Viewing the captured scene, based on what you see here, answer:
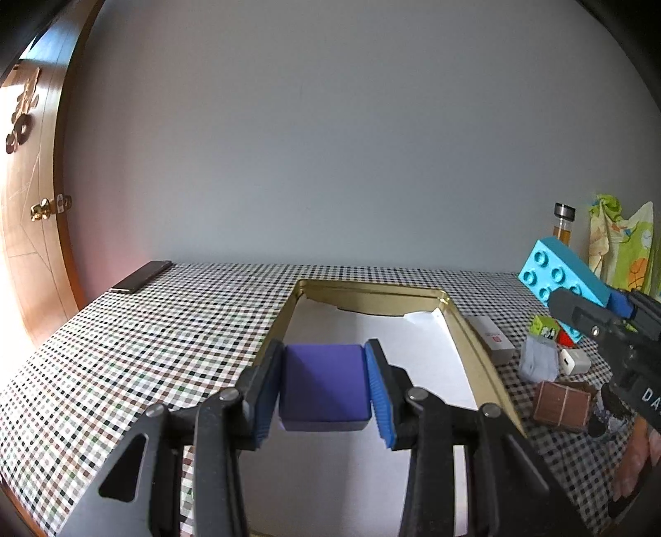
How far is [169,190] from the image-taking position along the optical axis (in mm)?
491

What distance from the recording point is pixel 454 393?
0.197 m

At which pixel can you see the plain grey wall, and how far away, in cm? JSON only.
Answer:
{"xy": [330, 144], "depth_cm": 45.2}

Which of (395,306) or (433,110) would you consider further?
(433,110)

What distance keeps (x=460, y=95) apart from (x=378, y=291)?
48.6cm

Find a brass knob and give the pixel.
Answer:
[41, 209]

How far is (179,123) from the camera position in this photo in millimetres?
428

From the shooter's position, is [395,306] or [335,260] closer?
[395,306]

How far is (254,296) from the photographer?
1.292ft

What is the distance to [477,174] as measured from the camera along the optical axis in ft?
1.482

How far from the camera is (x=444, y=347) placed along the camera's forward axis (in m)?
0.263

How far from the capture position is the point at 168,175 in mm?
477

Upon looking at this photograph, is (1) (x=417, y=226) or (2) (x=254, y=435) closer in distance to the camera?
(2) (x=254, y=435)

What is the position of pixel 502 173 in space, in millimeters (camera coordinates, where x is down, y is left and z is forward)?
(-256, -423, 444)

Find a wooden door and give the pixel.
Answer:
(29, 231)

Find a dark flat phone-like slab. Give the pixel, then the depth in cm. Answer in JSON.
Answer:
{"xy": [142, 276], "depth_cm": 43.3}

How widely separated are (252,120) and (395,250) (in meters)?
0.418

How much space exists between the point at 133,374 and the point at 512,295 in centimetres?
63.6

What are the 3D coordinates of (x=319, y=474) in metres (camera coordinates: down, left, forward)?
(0.131, 0.003, 0.136)

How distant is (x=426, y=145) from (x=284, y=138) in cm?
29.5

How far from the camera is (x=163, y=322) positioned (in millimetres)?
305
